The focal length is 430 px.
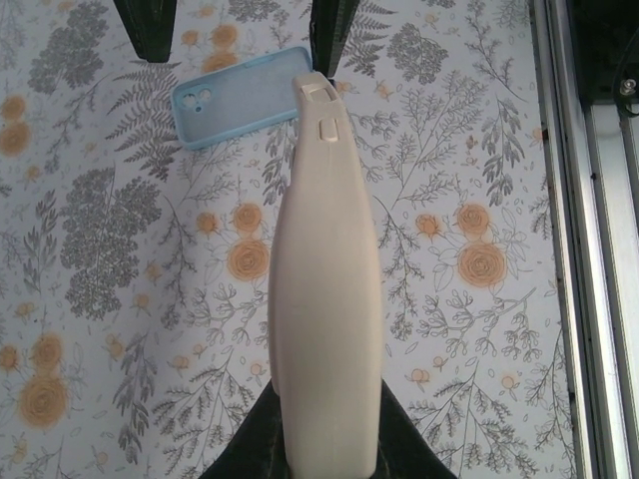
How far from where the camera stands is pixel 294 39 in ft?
1.493

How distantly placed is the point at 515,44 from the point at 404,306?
283 mm

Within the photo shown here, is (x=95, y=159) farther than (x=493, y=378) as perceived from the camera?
Yes

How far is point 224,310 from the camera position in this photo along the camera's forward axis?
38.2cm

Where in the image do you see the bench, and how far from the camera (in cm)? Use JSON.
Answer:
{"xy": [43, 299], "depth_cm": 40.7}

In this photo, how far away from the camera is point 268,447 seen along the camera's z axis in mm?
71

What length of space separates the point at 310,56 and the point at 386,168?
148mm

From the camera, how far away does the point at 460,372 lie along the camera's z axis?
1.131 feet

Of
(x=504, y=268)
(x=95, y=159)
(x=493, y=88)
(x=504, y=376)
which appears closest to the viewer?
(x=504, y=376)

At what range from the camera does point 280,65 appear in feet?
1.471

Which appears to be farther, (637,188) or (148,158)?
(148,158)

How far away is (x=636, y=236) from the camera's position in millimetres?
356

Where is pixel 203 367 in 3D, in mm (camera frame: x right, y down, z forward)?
(-100, 110, 371)

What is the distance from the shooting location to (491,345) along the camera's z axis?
0.348 metres

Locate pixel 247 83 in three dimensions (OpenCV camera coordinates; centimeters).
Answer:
(-7.5, -16.2, 44.6)

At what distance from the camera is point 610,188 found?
0.370 metres

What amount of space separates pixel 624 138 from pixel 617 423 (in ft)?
0.789

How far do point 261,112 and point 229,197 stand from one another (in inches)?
3.73
